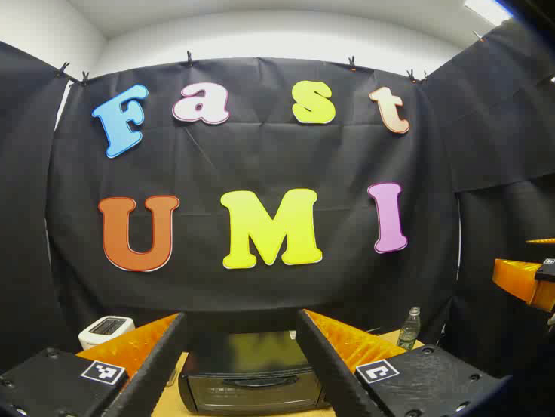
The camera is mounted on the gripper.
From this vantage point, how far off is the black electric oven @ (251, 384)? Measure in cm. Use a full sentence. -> The z-distance from the camera to the black electric oven @ (251, 384) is 30.1 cm.
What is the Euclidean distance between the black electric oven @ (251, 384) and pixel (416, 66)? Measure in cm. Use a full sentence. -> The real-world distance between the black electric oven @ (251, 384) and pixel (416, 66) is approximately 174.8 cm.
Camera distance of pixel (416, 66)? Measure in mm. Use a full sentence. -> The estimated depth of pixel (416, 66) from the camera is 1034 mm.
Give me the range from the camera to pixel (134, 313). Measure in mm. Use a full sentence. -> Pixel (134, 313) has a depth from the camera of 614 mm.
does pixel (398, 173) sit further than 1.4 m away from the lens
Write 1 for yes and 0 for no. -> 0
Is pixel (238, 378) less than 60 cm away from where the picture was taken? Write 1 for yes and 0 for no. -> 1
